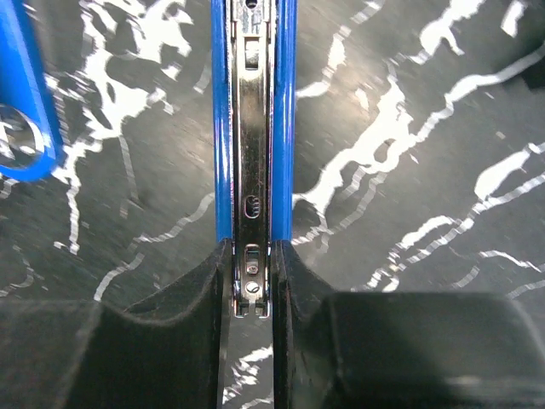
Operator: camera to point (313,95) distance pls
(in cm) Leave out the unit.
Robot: 14.3
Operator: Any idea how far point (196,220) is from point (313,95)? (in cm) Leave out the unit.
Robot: 8.2
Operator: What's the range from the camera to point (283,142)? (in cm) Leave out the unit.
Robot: 12.7
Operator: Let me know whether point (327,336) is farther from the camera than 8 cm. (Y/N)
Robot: N.
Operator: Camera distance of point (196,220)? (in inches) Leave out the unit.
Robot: 6.6
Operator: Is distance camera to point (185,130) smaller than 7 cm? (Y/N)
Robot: N.
